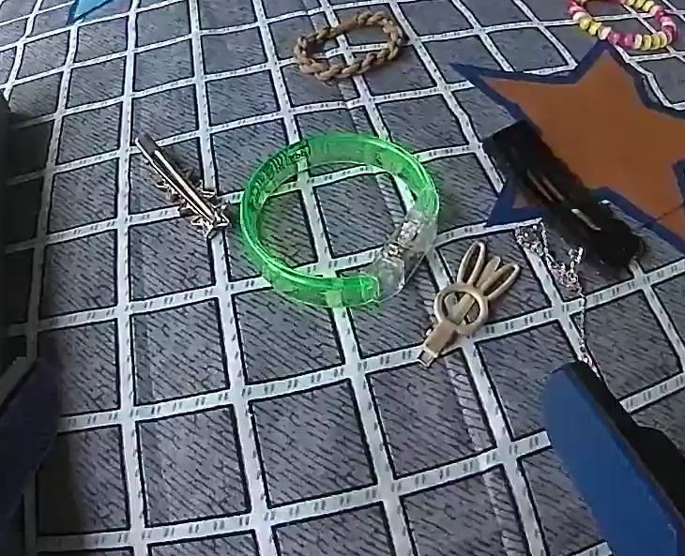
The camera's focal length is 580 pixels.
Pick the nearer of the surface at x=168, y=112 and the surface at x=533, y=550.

The surface at x=533, y=550

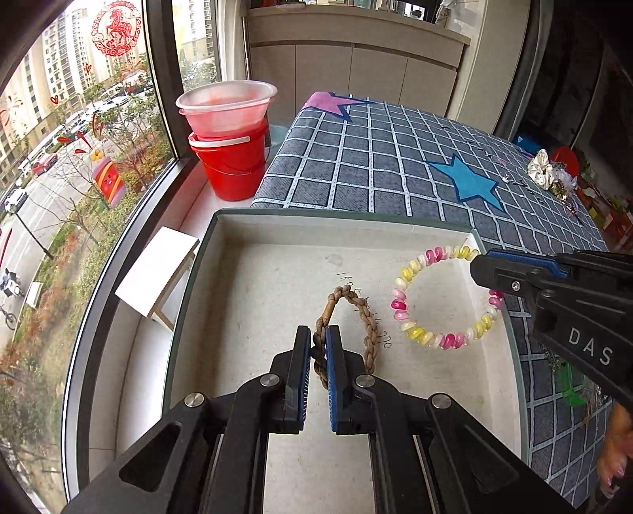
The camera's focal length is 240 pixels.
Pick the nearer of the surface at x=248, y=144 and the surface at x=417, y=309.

The surface at x=417, y=309

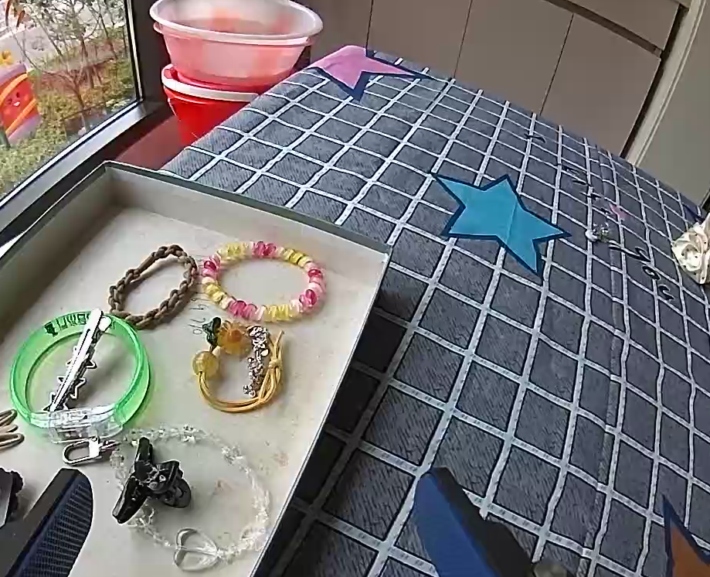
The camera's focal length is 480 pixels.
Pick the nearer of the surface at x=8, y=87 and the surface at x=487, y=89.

The surface at x=8, y=87

